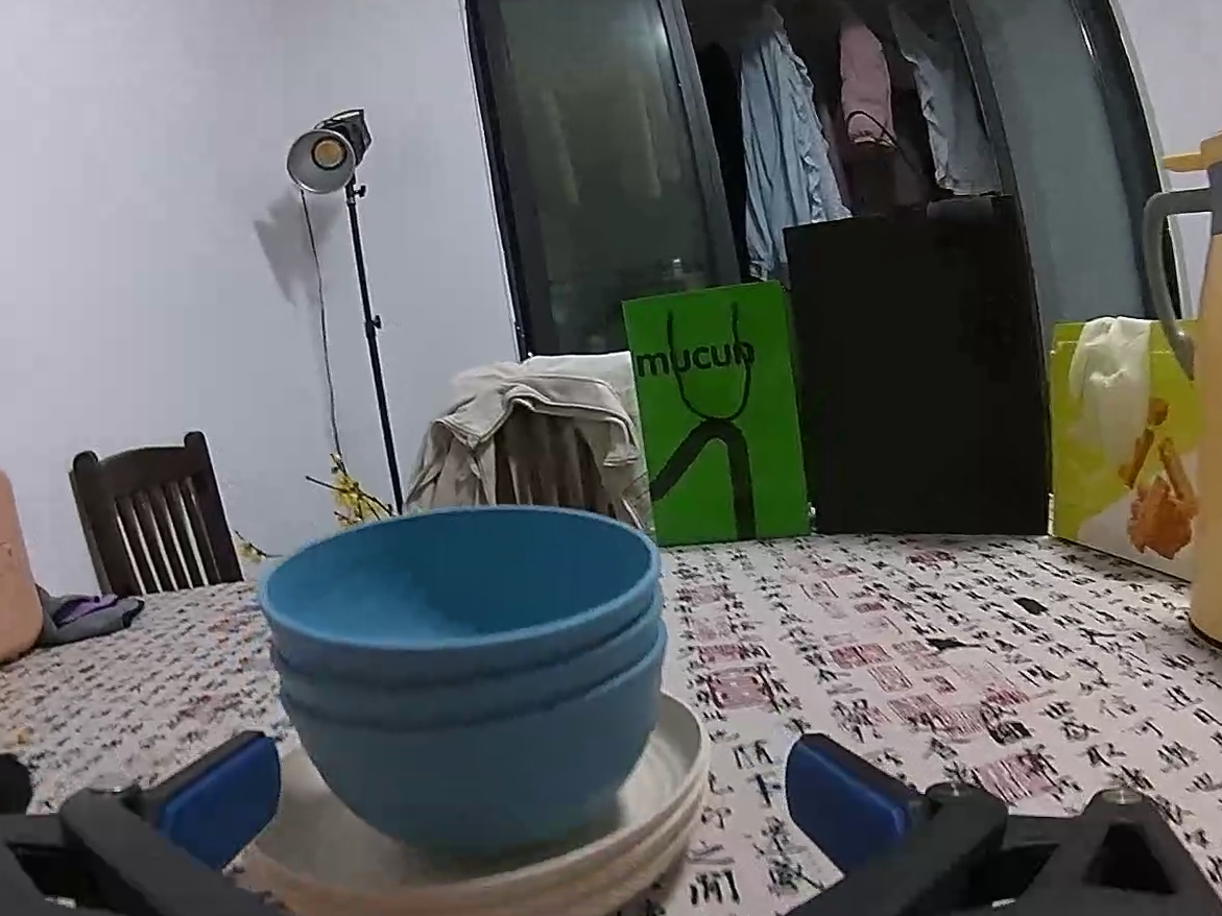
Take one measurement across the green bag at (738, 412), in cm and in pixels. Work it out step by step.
Actual span ≈ 17.0 cm
Opposite edges: (642, 426), (797, 405)
Span in pixels = √((797 - 642)² + (426 - 405)²) = 156 px
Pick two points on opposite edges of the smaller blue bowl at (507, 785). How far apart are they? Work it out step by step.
Actual span ≈ 11.6 cm
Opposite edges: (327, 782), (652, 728)
Span in pixels = √((652 - 327)² + (782 - 728)²) = 329 px
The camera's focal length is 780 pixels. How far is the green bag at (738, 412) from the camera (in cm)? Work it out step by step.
Distance from the camera = focal length × actual span / span in pixels = 780 × 17.0 / 156 = 85.0 cm
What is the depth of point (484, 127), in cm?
207.8
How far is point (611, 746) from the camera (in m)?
0.25
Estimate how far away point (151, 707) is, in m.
0.57
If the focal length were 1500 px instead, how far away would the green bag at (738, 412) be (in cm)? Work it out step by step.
Distance from the camera = focal length × actual span / span in pixels = 1500 × 17.0 / 156 = 163.5 cm
